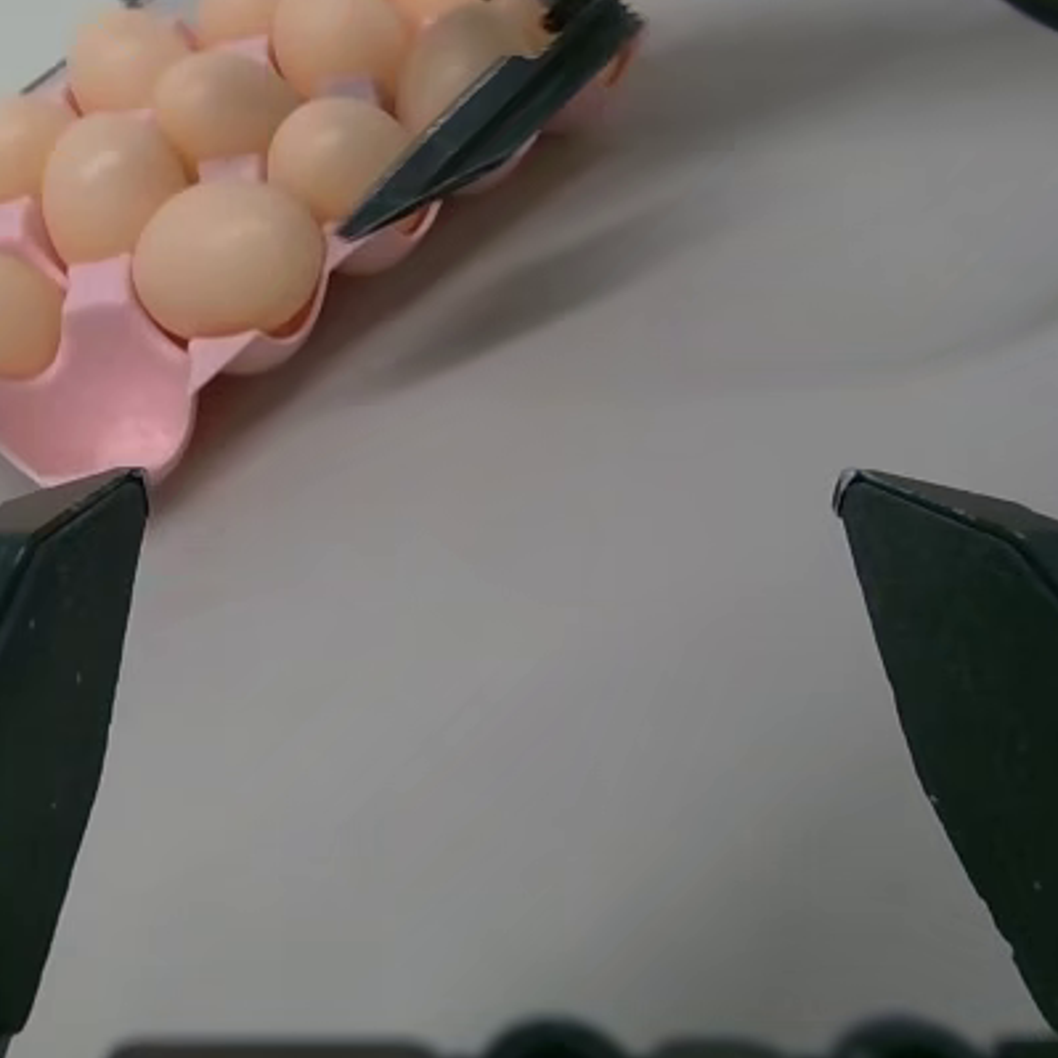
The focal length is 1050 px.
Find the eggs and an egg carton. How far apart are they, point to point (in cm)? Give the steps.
Eggs: pixel (229, 258), depth ≈ 26.0 cm
Egg carton: pixel (91, 417), depth ≈ 25.8 cm
Difference across the image ≈ 5.2 cm
Depth difference = 26.0 − 25.8 = 0.2 cm
Straight-line distance = √(difference across the image² + depth difference²) = √(5.2² + 0.2²) = 5.2 cm
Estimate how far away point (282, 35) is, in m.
0.331
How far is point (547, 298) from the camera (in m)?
0.273
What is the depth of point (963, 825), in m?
0.083
